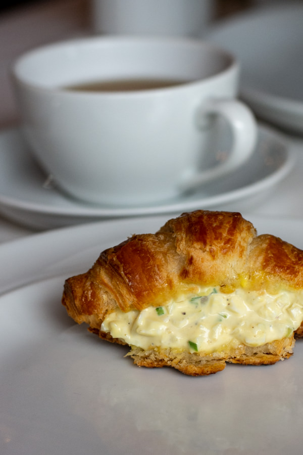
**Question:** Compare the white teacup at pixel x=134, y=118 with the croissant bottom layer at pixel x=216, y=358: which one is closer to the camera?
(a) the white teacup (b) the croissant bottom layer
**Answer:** (b) the croissant bottom layer

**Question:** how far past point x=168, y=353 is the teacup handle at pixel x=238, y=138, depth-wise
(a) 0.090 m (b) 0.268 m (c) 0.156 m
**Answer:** (a) 0.090 m

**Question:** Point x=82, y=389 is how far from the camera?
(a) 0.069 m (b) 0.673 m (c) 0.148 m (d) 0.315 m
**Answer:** (d) 0.315 m

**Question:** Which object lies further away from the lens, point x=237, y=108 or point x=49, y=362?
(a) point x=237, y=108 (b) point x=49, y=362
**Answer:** (a) point x=237, y=108

